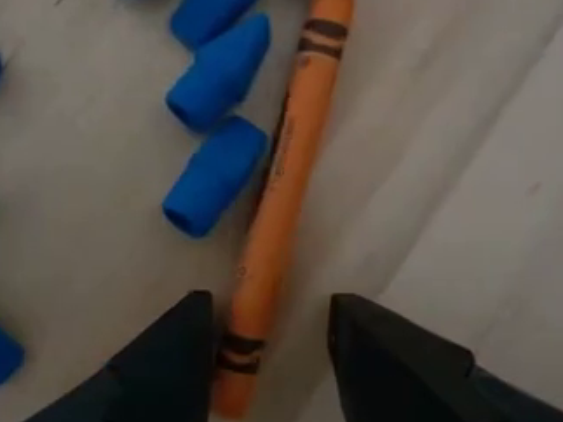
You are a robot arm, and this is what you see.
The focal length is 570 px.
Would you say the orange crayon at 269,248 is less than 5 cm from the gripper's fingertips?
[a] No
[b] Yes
b
